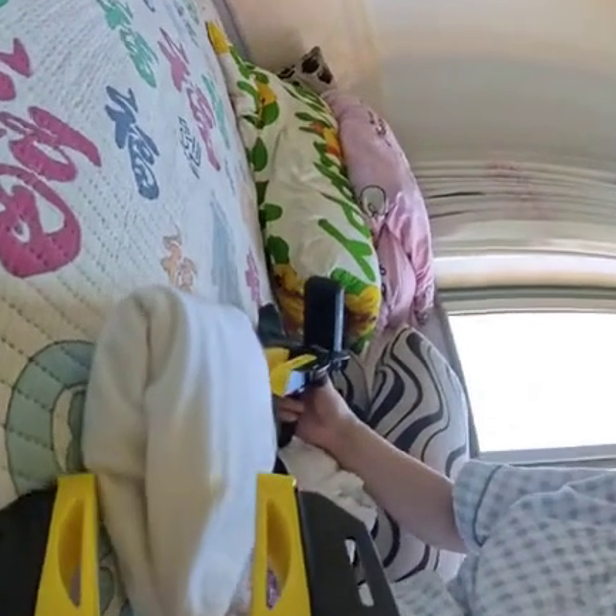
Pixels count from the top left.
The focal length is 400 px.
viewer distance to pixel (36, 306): 13.2 centimeters
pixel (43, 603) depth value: 4.9 centimeters
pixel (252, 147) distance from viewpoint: 107.6 centimeters
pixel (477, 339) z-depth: 182.3 centimeters
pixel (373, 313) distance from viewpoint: 113.7 centimeters
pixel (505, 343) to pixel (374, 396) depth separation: 82.9 centimeters
